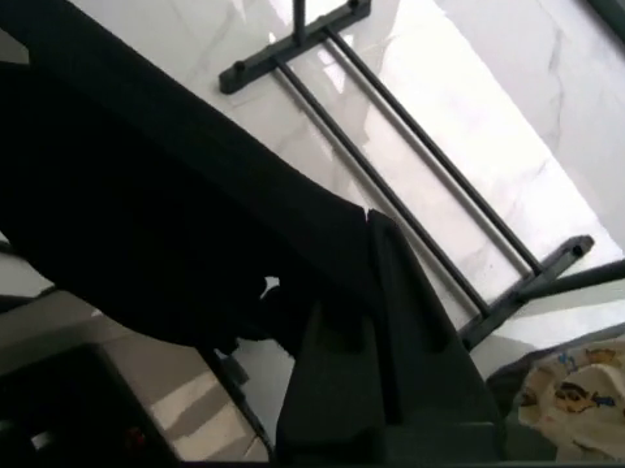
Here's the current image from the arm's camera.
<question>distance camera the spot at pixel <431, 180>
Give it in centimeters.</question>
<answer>The spot at pixel <431, 180> sits 88.7 cm from the camera.</answer>
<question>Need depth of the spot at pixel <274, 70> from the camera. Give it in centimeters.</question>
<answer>The spot at pixel <274, 70> appears at a camera distance of 94.1 cm.</answer>
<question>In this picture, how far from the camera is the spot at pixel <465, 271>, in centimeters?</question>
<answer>The camera is separated from the spot at pixel <465, 271> by 83.9 cm.</answer>
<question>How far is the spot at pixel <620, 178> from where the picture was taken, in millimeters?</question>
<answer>The camera sees the spot at pixel <620, 178> at a depth of 905 mm.</answer>
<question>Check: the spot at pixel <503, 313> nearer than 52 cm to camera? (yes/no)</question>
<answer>No.</answer>
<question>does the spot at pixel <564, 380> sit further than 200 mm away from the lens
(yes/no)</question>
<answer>Yes.</answer>
